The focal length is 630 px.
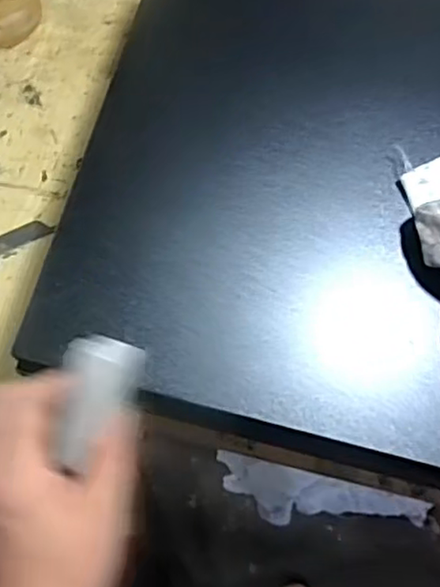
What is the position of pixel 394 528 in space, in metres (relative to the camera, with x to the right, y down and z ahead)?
(0.344, 0.458, 1.353)

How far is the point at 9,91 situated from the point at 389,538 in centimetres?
114.9

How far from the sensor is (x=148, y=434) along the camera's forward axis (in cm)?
126.3

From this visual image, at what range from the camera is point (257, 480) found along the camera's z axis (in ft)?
3.542

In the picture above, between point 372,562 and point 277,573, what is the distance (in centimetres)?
18.8

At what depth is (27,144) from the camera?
1.845 ft

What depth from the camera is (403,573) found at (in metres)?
1.336

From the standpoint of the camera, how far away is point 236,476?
109.9 cm

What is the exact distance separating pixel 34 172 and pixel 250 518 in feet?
3.214

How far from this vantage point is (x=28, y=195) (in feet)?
1.786

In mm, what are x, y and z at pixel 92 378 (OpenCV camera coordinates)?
(-70, 45, 352)

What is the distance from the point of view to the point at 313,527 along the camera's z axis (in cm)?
134.3

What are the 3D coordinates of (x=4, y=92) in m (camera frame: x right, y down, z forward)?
(-0.206, -0.192, 0.577)

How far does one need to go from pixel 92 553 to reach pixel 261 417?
0.385 ft

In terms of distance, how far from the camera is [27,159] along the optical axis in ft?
1.832

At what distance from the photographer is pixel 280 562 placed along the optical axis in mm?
1333

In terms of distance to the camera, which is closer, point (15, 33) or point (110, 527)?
point (110, 527)

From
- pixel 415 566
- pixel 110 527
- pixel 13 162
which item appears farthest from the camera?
pixel 415 566

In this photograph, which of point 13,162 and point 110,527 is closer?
point 110,527

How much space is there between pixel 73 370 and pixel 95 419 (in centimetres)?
2.9

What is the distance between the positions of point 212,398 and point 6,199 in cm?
28.0

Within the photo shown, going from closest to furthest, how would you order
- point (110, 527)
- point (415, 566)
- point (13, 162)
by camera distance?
point (110, 527) → point (13, 162) → point (415, 566)
